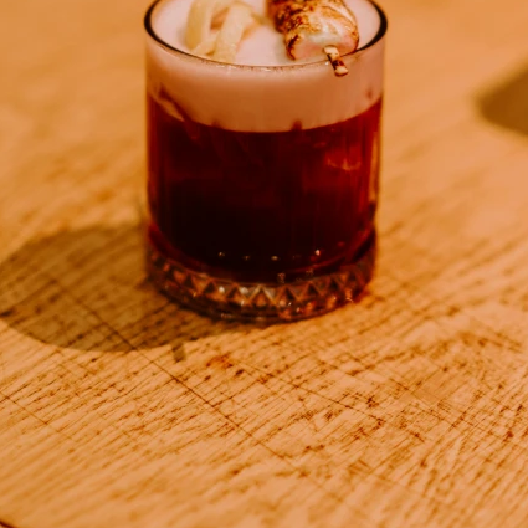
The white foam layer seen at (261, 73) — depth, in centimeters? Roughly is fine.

Roughly 63 centimeters.

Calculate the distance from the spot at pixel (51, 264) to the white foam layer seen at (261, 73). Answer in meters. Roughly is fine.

Roughly 0.12 meters.

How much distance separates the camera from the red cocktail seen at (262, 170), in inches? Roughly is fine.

Roughly 26 inches.

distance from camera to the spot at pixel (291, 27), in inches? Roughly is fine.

Roughly 25 inches.

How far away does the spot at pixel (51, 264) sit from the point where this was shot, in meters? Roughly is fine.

Roughly 0.71 meters.

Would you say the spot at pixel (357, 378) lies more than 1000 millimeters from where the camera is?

No.

